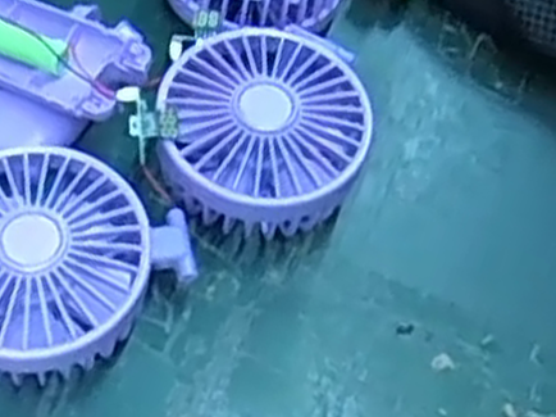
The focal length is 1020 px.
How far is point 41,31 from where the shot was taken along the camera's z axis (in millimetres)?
434

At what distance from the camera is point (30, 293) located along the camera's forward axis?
0.370m

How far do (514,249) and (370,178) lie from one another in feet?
0.221

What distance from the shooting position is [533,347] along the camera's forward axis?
0.429 meters

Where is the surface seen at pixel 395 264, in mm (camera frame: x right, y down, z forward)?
(49, 23, 441)

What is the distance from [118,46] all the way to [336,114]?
97 millimetres

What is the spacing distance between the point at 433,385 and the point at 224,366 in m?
0.082

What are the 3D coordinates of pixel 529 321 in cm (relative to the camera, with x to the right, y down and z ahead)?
(10.2, 4.5, 43.4)

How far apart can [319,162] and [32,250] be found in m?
0.120

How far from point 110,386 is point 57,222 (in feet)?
0.223

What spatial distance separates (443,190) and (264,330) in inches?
4.31

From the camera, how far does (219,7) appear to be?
1.510ft

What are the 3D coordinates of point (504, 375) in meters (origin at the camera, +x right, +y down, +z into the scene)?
(0.088, 0.065, 0.420)

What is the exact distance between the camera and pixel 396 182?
0.460 metres

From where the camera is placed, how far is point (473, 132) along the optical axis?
481 mm

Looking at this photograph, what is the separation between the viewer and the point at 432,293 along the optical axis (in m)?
0.436

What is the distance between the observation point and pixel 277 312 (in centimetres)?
41.9

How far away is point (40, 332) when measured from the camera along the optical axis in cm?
37.0
